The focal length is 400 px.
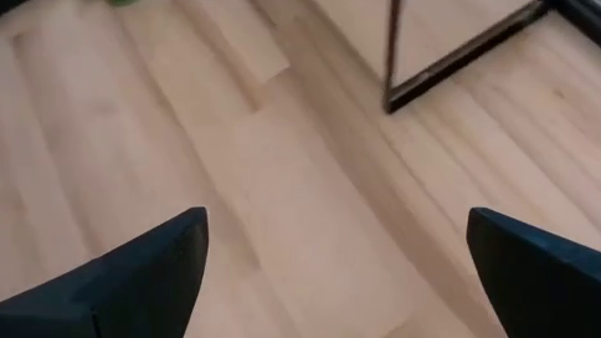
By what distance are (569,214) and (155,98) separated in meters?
0.42

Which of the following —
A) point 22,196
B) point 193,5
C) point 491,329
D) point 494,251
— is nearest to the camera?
point 494,251

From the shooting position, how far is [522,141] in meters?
0.37

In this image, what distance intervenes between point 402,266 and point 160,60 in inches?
13.56

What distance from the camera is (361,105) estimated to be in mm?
405

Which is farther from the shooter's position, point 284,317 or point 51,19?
point 51,19

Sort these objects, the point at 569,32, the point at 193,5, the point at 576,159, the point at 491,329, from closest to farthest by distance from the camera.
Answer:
the point at 491,329, the point at 576,159, the point at 569,32, the point at 193,5

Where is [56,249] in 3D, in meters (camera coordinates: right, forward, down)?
(-0.242, 0.405, 0.079)

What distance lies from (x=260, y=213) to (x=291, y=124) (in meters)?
0.09

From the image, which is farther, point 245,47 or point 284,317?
point 245,47

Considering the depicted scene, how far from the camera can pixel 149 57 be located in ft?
1.53

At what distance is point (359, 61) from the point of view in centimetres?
42.2

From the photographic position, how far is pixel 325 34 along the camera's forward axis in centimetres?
44.0

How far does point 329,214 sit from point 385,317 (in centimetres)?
9.9

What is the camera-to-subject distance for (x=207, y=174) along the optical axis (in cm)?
40.6

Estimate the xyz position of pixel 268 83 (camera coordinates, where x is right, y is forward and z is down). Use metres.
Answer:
(-0.034, 0.430, -0.091)

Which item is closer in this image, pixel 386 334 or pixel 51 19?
pixel 386 334

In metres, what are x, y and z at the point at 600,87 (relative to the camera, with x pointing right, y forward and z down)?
(0.284, 0.374, -0.077)

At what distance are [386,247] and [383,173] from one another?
0.07 meters

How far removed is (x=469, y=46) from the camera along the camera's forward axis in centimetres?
36.9

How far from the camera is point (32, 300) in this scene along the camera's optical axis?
0.200 feet

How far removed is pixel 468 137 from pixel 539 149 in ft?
0.20

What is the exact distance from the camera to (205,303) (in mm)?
365
